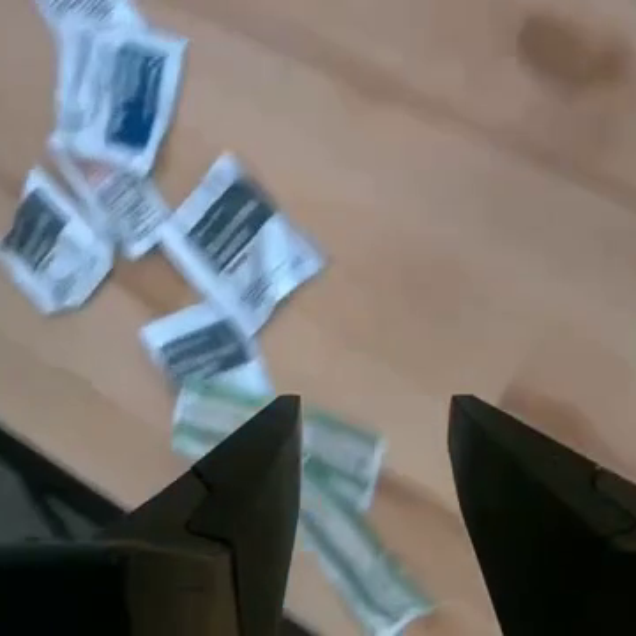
Quick check: if the gripper pushes 7 cm straight ahead, do the fingertips go beyond the crinkled white packet @ (131, 62)? True or false? Answer: False
Which way must the crinkled white packet @ (131, 62) move to reach the small white packet @ (234, 244), left or right? Answer: Right
In screen terms, is the crinkled white packet @ (131, 62) up or down from the small white packet @ (234, 244)? Answer: Up
Suppose the gripper extends 20 cm forward. Do the fingertips end up beyond the point level with the small white packet @ (234, 244)? True or false? Answer: True
